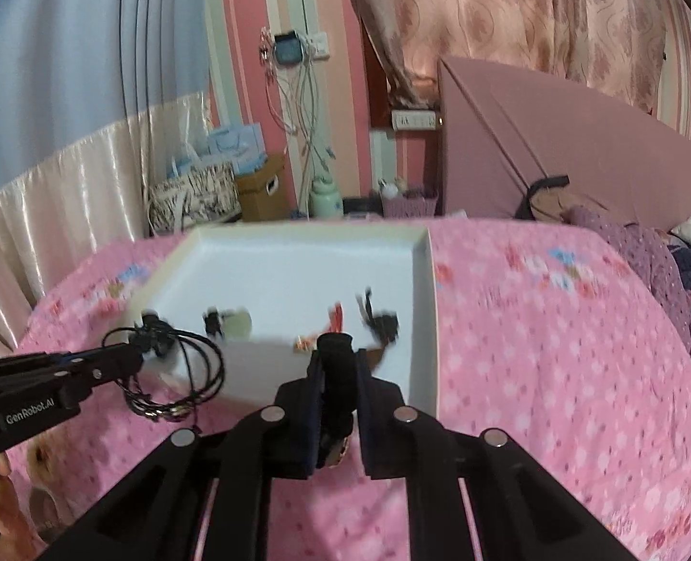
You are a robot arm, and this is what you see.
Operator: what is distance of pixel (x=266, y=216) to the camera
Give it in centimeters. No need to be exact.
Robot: 88 cm.
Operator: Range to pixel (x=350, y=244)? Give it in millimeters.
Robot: 368 mm.
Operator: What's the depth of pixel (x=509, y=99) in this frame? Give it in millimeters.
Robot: 692 mm.
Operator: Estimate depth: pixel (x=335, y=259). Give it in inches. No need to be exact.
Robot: 14 in.
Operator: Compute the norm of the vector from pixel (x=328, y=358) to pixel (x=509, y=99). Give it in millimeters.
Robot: 979 mm.
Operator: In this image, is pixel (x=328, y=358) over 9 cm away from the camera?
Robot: Yes.
